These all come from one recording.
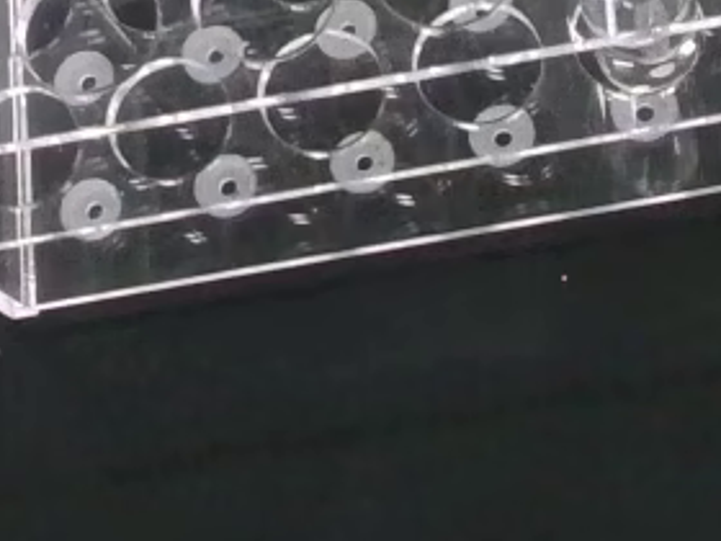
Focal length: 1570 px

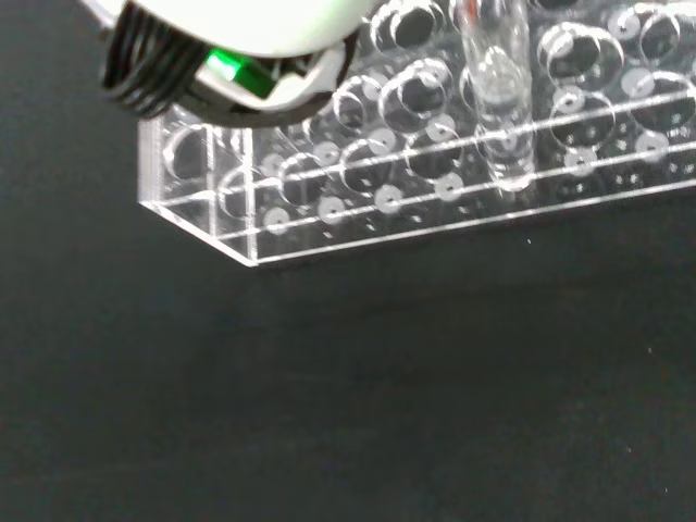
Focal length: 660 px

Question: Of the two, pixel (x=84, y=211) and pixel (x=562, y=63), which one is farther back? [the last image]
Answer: pixel (x=84, y=211)

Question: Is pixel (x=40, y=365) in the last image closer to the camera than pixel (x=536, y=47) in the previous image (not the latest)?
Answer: no

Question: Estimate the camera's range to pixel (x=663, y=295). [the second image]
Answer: about 8.9 inches

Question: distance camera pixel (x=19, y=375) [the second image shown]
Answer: about 11.7 inches

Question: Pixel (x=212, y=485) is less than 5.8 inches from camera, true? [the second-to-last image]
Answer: no

